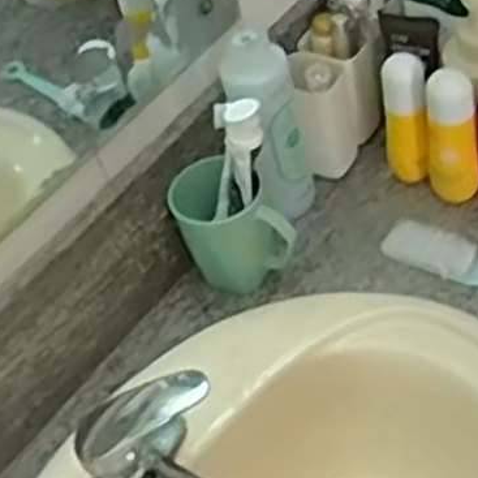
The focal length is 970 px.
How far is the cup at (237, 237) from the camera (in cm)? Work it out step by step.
Opposite edges: (177, 175), (277, 273)
True size ≈ 12.9 cm
Size in the image = sqrt((277 - 177)^2 + (273 - 175)^2) = 140 px
Distance from the camera = focal length * true size / size in the image = 970 * 12.9 / 140 = 89.4 cm
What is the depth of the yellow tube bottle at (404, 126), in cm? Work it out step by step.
Opposite edges: (401, 52), (407, 185)
True size ≈ 13.0 cm
Size in the image = sqrt((407 - 401)^2 + (185 - 52)^2) = 133 px
Distance from the camera = focal length * true size / size in the image = 970 * 13.0 / 133 = 94.8 cm
